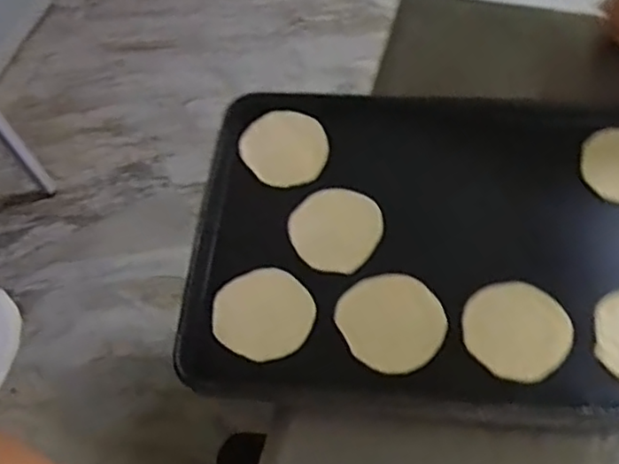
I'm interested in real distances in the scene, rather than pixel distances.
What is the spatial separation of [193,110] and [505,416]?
1379mm

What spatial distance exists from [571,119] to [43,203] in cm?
132.0

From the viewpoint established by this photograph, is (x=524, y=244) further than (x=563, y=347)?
Yes

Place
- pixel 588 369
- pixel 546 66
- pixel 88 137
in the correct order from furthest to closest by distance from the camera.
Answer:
pixel 88 137, pixel 546 66, pixel 588 369

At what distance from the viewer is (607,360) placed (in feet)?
2.142

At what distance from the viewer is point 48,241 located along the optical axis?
1.625 metres

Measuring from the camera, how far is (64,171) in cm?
174.9

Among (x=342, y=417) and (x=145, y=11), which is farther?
(x=145, y=11)

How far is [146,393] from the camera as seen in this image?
1421 mm

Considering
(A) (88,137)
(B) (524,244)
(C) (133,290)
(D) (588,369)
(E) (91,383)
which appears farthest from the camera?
(A) (88,137)

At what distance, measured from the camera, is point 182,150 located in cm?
175.9

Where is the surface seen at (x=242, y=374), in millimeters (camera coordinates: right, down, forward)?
(-69, 146, 663)

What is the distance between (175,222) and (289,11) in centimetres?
73.7

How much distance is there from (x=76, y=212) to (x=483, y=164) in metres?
1.183

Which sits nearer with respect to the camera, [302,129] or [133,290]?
[302,129]

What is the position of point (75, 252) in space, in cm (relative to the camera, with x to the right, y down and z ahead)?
(-57.5, 5.1, 160.8)

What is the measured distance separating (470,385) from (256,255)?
27.5cm

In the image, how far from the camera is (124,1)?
1.958m

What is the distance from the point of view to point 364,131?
2.634ft

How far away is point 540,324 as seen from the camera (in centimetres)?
67.5

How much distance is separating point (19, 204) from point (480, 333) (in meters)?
1.347

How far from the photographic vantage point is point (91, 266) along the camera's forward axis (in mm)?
1586

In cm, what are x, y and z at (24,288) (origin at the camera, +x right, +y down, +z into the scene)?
(-68.4, 13.5, 157.5)
